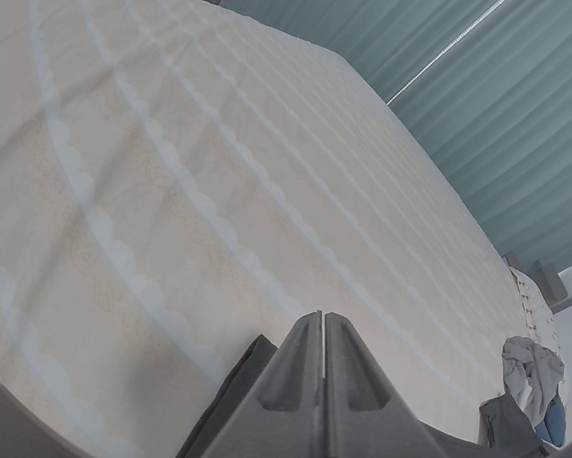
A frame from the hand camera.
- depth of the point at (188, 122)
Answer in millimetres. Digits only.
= 222
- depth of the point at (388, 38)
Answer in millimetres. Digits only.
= 1073
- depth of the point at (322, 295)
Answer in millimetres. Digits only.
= 224
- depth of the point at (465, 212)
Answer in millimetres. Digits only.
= 830
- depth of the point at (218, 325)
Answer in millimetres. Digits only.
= 161
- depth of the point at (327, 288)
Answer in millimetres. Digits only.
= 230
